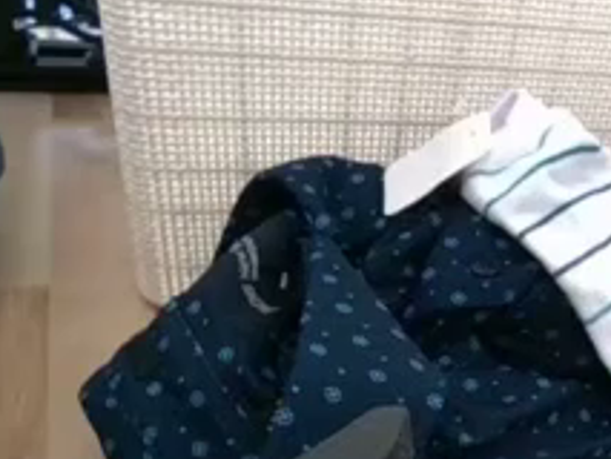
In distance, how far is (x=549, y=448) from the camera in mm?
328

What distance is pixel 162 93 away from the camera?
426 millimetres

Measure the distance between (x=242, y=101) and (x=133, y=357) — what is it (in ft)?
0.442

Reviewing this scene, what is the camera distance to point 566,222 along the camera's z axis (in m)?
0.364

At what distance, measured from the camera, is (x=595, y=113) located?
1.537 ft

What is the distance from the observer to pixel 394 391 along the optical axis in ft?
0.969

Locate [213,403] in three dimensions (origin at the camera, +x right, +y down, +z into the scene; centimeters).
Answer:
(-2.9, 5.9, 32.4)

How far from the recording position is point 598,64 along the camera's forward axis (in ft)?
1.493

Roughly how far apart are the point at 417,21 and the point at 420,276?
0.416 feet

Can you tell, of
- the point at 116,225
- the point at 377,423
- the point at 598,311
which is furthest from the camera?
the point at 116,225

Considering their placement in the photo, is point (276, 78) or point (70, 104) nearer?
point (276, 78)

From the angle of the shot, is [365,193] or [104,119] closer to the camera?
[365,193]

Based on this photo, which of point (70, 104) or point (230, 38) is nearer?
point (230, 38)

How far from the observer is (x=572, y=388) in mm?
342

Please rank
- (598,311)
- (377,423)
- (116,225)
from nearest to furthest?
1. (377,423)
2. (598,311)
3. (116,225)

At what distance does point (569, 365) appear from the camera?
1.154 ft

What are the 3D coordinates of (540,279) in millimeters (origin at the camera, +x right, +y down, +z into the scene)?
(93, 20, 358)

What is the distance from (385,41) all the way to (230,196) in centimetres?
10.2

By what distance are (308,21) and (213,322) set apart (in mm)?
149

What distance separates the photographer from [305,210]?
1.287 ft

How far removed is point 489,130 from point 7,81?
44.3 cm

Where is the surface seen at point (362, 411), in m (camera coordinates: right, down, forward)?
(0.018, 0.057, 0.289)

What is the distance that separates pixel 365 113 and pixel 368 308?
147mm
